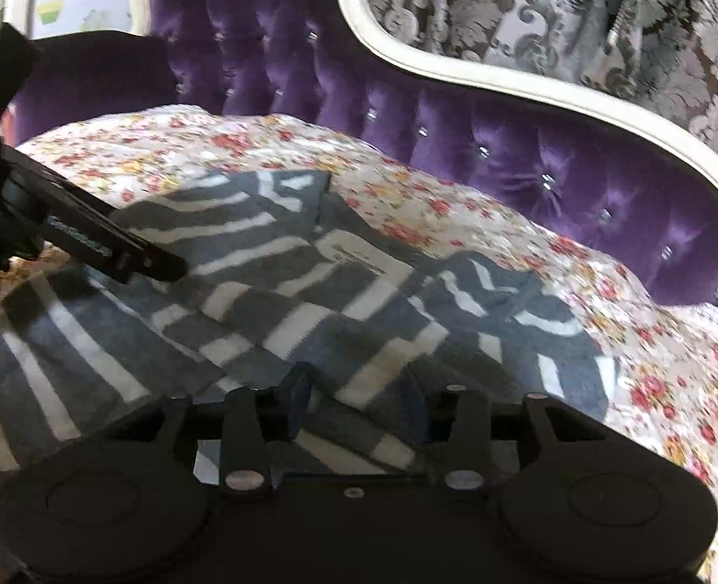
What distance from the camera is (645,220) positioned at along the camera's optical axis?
33.7 cm

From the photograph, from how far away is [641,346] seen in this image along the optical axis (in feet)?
0.804

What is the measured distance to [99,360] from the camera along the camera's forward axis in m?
0.144

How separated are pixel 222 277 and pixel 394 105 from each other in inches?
16.56

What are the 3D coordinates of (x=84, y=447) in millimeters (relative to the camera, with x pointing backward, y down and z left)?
(-54, 31, 55)

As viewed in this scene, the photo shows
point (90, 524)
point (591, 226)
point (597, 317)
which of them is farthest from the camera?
point (591, 226)

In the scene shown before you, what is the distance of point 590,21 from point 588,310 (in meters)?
0.373

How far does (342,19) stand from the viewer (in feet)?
1.654

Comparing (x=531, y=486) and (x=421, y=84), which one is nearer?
(x=531, y=486)

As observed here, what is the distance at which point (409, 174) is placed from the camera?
1.436ft

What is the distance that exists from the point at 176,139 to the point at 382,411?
427 mm

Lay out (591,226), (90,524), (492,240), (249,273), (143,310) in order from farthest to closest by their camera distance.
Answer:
(591,226)
(492,240)
(249,273)
(143,310)
(90,524)

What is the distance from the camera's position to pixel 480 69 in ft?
1.408

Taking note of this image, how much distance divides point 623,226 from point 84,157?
0.649 meters

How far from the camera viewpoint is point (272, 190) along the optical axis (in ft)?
1.030

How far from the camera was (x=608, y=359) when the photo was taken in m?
0.189

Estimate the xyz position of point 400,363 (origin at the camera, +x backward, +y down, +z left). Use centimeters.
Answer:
(-16.2, 3.2, -1.8)

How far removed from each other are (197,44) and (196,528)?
0.759 metres

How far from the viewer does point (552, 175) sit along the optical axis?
0.391 m

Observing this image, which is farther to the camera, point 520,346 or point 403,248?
point 403,248

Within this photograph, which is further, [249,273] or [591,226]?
[591,226]

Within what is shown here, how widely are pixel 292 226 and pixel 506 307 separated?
163 mm

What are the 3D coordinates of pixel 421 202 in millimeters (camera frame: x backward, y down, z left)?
(-358, -88, -62)
